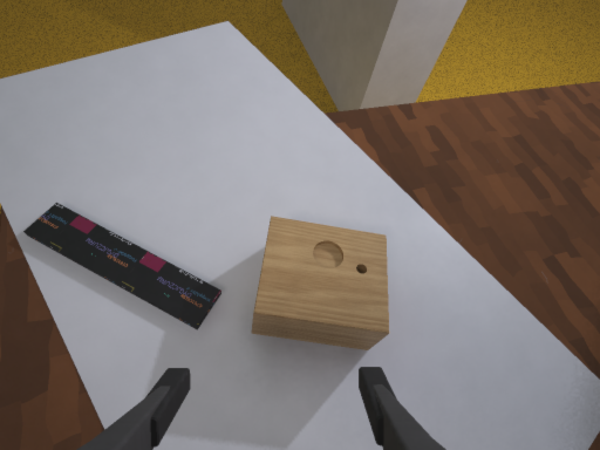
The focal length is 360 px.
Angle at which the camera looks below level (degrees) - 57°
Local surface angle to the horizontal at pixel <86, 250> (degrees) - 0°
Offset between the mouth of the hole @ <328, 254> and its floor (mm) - 3 mm
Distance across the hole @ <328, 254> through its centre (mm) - 19 mm
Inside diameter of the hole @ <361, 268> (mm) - 6 mm
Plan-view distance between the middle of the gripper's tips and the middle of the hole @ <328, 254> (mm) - 82 mm
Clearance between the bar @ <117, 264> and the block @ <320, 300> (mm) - 23 mm
